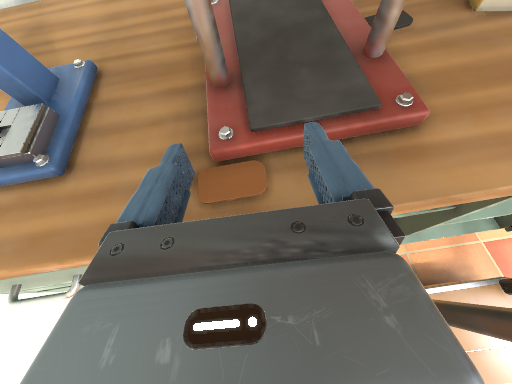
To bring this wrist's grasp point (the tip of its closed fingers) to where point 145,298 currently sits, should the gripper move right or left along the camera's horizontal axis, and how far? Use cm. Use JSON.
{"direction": "left", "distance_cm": 2.1}

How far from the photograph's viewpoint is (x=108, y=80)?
0.976ft

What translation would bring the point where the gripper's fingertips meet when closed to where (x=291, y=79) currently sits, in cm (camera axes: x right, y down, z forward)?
(4.7, -9.2, 6.8)

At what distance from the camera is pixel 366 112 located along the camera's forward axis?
19.5 cm

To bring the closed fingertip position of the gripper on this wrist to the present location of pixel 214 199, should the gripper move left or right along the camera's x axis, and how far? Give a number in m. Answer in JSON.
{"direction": "left", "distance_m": 0.032}

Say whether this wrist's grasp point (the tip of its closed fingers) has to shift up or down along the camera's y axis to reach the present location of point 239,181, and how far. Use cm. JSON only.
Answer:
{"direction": "down", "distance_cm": 2.1}

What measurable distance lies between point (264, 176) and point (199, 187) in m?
0.066

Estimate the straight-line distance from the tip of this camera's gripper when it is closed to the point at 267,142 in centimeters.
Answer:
5.2

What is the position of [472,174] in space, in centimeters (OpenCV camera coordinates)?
(19.6, -1.6, 17.8)

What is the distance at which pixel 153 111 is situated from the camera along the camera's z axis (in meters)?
0.258

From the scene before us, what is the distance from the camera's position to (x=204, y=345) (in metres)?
0.042

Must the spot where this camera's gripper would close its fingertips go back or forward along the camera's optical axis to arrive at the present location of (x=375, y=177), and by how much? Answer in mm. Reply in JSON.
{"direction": "forward", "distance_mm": 37}

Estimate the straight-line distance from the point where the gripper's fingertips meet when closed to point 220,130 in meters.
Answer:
0.063

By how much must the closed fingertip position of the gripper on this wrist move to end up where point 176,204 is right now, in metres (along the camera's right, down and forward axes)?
(-0.041, 0.040, -0.027)

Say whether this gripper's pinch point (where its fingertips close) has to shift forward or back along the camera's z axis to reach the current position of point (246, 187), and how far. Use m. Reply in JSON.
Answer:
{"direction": "forward", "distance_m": 0.043}

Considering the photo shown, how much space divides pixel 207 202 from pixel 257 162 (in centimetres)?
6.4

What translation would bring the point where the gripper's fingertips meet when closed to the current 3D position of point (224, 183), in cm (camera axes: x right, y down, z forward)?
(-2.3, 2.3, 4.8)

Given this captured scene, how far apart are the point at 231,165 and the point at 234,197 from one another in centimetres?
3.7

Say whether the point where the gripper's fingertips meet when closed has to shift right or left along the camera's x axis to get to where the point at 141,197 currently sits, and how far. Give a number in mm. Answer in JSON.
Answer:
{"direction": "left", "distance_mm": 50}

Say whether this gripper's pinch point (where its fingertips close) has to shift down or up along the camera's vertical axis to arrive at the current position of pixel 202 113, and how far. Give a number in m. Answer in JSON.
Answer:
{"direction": "up", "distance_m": 0.066}
